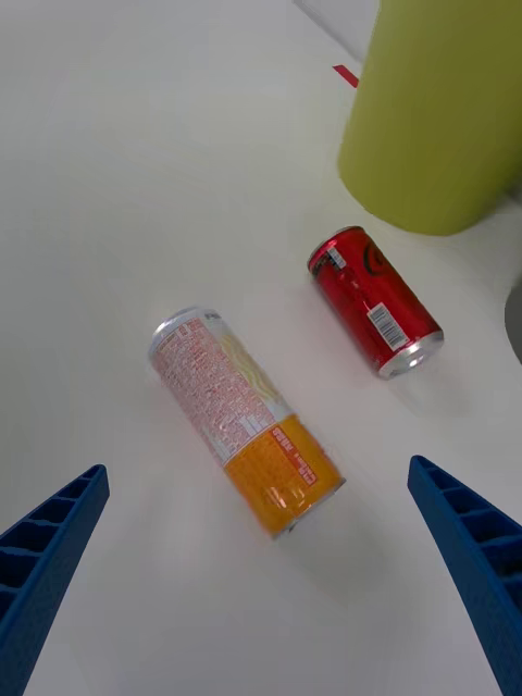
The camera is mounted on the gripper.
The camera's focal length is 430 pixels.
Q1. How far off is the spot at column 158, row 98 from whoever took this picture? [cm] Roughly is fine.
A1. The depth is 43 cm.

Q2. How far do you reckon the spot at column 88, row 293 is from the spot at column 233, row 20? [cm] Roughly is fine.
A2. The distance is about 45 cm.

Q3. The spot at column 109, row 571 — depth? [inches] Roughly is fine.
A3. Close to 9 in.

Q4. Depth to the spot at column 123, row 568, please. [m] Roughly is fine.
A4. Estimated at 0.23 m.

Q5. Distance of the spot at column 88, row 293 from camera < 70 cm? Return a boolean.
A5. True

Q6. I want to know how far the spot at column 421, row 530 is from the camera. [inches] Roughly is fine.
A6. 10 in from the camera.

